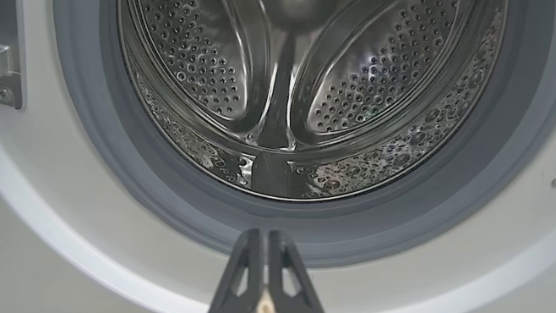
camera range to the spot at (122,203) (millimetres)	276
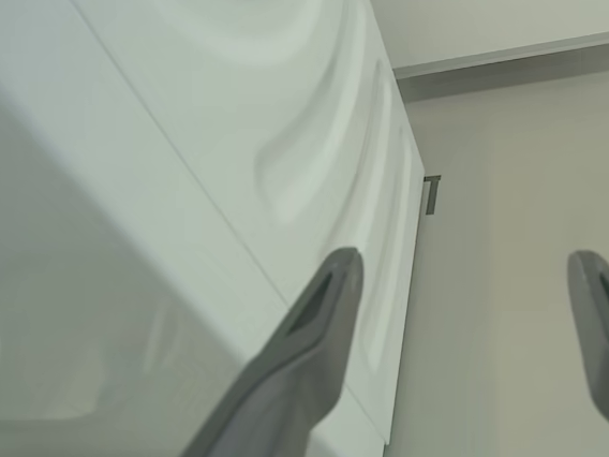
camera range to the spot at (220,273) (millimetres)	292
